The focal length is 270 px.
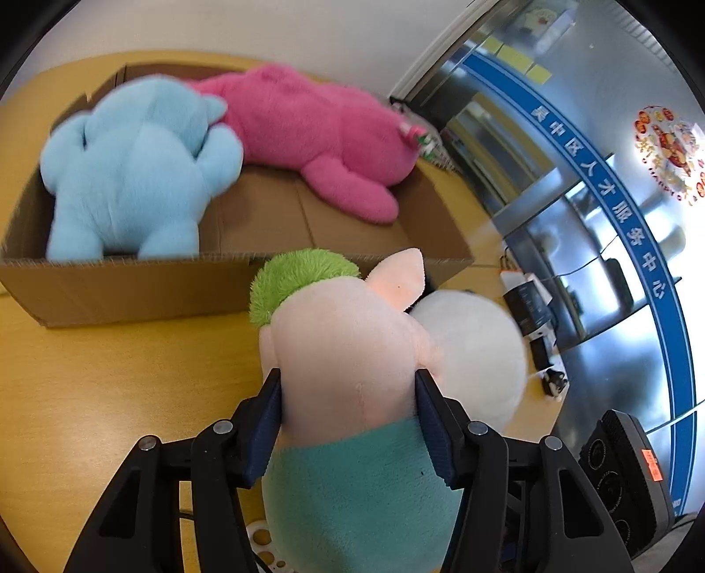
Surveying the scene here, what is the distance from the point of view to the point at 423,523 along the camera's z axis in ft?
0.256

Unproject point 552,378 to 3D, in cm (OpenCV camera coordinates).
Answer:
(43.4, 16.0, 43.8)

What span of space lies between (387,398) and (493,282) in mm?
521

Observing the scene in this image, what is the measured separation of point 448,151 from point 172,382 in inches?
41.84

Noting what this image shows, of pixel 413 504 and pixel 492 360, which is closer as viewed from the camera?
pixel 413 504

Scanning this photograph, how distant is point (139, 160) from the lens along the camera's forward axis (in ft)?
0.369

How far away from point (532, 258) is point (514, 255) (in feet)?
0.203

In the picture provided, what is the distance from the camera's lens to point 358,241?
32.2 centimetres

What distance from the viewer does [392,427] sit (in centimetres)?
9.6

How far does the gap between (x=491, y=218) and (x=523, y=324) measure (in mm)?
458

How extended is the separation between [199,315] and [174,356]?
0.131 ft

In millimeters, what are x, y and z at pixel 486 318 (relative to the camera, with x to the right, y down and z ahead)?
(105, 11, 186)

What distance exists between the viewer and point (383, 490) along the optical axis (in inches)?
3.21

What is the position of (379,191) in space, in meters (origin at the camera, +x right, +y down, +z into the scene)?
(0.041, -0.148, 0.335)

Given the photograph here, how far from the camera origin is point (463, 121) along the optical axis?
76.8 centimetres

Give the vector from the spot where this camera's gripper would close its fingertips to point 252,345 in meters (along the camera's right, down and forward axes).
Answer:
(-0.077, -0.001, 0.075)

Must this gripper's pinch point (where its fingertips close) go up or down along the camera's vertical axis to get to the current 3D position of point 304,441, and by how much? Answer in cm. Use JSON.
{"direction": "down", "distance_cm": 1.8}

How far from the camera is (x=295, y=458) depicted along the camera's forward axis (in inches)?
3.63

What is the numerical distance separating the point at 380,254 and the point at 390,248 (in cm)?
2.5

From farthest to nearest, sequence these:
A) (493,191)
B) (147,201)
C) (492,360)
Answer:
(493,191) > (492,360) > (147,201)

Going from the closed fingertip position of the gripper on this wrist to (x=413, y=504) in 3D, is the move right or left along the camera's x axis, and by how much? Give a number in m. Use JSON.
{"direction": "right", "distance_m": 0.025}

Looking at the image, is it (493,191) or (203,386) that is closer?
(203,386)

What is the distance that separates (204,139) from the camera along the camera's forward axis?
179mm

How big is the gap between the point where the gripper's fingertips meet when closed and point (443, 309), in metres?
0.101

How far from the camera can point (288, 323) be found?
0.336ft

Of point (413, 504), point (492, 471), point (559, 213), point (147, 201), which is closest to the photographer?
point (492, 471)

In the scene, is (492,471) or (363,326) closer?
(492,471)
